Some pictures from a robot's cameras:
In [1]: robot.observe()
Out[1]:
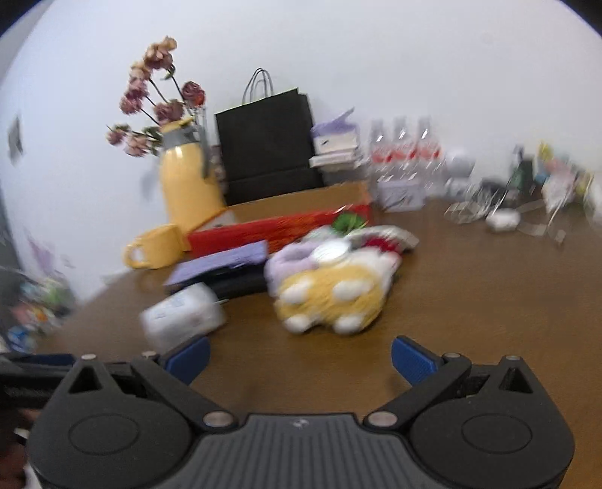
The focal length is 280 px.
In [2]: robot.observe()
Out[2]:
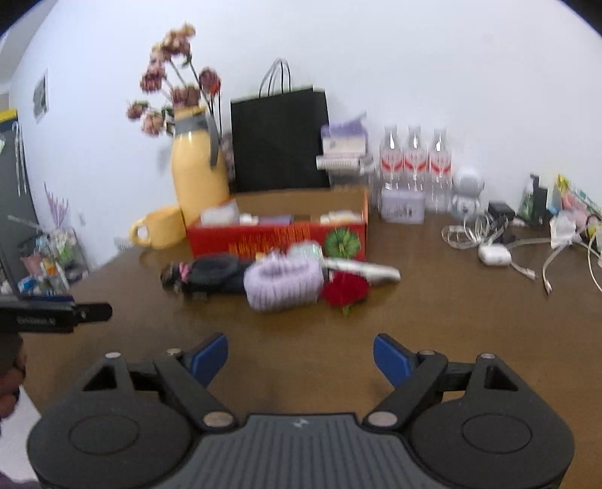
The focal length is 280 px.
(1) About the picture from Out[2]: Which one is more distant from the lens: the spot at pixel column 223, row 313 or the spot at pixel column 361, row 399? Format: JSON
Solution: {"estimate": "spot at pixel column 223, row 313"}
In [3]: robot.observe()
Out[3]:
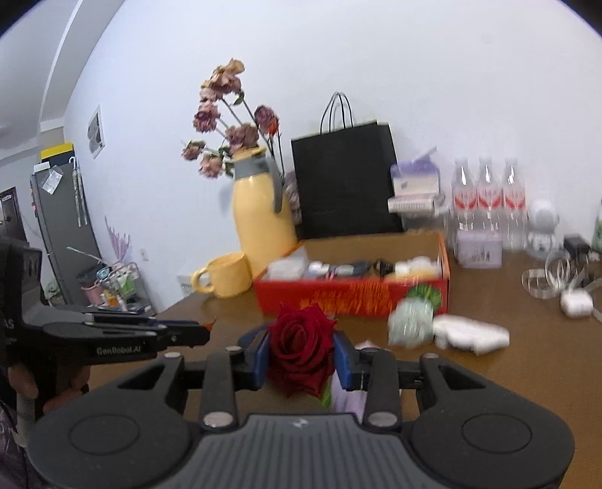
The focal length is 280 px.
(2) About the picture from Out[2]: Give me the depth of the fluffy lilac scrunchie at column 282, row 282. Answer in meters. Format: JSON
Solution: {"estimate_m": 0.328}
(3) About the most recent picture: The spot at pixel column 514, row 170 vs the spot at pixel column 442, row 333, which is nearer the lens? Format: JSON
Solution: {"estimate": "spot at pixel column 442, row 333"}
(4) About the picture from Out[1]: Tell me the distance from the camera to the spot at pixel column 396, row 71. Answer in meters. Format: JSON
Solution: {"estimate_m": 0.558}
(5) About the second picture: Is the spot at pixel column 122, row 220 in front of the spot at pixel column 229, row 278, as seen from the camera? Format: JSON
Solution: {"estimate": false}
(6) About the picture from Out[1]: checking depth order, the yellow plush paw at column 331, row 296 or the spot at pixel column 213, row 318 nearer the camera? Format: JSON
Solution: {"estimate": "yellow plush paw at column 331, row 296"}
